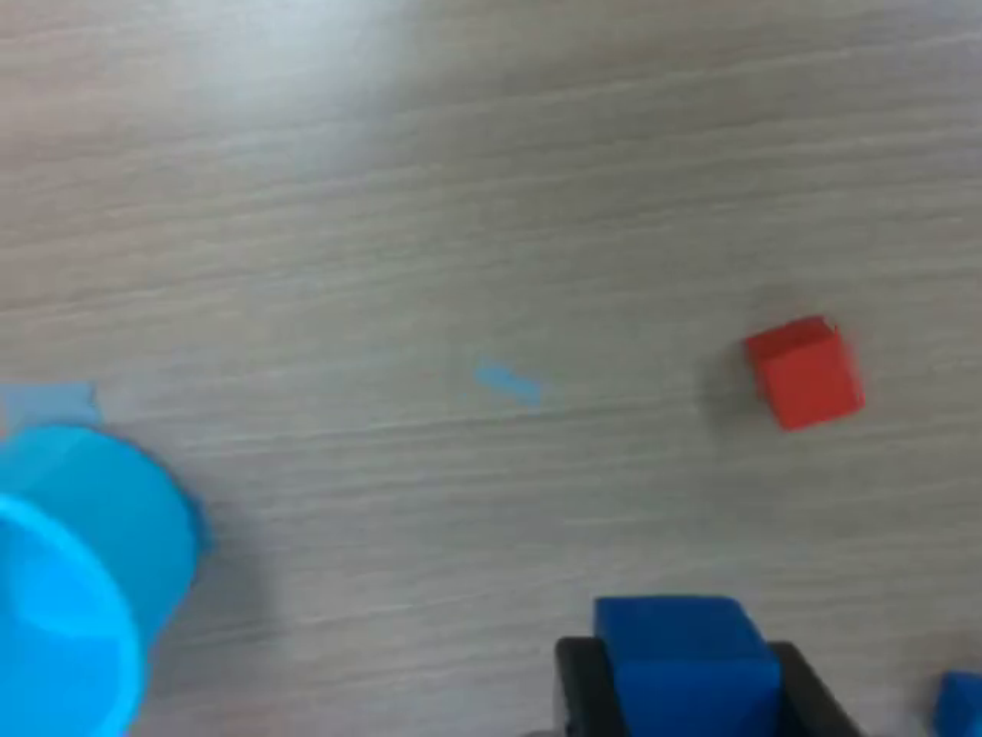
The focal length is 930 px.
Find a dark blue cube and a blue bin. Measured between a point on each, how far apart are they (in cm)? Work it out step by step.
Dark blue cube: at (697, 674), depth ≈ 14.0 cm
Blue bin: at (100, 545), depth ≈ 27.0 cm
Difference in the image plane ≈ 14.2 cm
Depth difference = 27.0 - 14.0 = 13.0 cm
Distance = √(difference in the image plane² + depth difference²) = √(14.2² + 13.0²) = 19.3 cm
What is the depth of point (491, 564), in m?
0.339
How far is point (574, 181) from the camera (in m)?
0.296
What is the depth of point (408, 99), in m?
0.292
